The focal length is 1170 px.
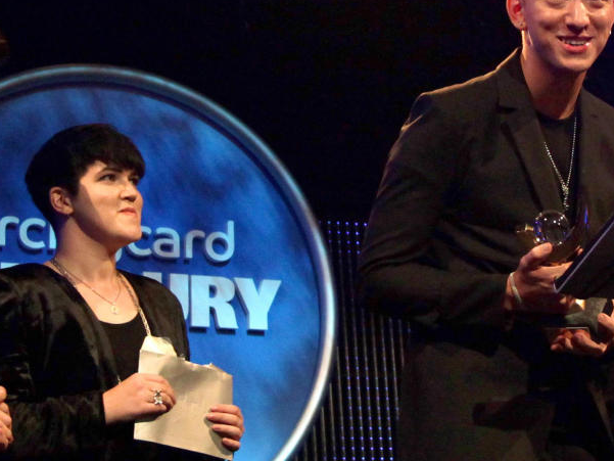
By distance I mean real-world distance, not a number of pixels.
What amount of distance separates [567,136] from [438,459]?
2.48 feet

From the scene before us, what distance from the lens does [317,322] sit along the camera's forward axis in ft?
11.3

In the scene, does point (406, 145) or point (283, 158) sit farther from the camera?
point (283, 158)

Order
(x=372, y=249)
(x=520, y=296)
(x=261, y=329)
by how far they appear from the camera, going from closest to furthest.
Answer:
1. (x=520, y=296)
2. (x=372, y=249)
3. (x=261, y=329)

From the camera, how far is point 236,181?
3.51m

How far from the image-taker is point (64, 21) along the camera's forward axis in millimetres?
3529

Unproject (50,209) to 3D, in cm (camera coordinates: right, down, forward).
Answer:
(-56, -5, 260)

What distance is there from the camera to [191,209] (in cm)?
345

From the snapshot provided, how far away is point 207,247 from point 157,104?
1.53 ft

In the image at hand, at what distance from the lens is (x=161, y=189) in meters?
3.44

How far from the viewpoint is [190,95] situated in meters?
3.54

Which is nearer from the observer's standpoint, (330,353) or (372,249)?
(372,249)

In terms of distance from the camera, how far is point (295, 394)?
3360mm

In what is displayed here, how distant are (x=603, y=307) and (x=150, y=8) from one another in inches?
81.9

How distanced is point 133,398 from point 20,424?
0.69 ft

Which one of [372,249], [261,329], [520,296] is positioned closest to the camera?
[520,296]

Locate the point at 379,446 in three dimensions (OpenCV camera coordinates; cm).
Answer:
(22, 64, 346)

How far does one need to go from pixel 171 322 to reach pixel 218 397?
33cm

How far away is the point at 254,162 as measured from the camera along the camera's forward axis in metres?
3.56

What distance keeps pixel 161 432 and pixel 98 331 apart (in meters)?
0.29

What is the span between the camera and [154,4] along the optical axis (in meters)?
3.62

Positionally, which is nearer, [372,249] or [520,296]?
[520,296]

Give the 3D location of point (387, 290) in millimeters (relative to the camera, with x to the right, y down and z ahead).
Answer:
(143, 107, 2074)
